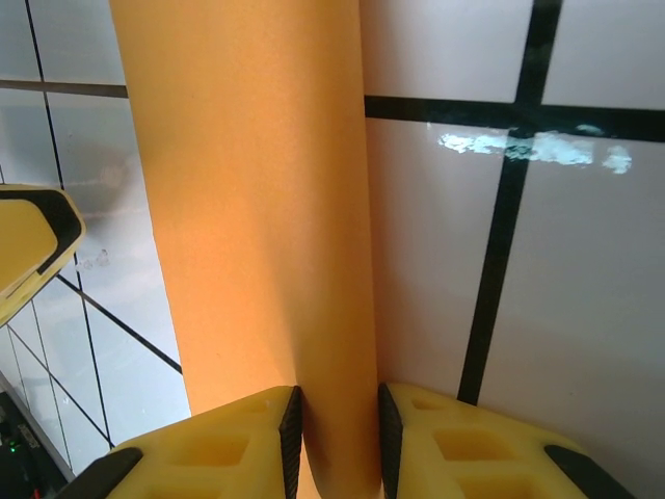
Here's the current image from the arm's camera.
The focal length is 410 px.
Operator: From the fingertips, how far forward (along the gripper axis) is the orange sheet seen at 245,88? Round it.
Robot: The along-axis distance from the fingertips to the orange sheet seen at 245,88 works out to 0.02 meters.
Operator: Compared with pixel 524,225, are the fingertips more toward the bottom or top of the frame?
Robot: The fingertips are closer to the bottom edge than pixel 524,225.
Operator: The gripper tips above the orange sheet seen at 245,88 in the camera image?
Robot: No.
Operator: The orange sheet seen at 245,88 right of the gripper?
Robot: no
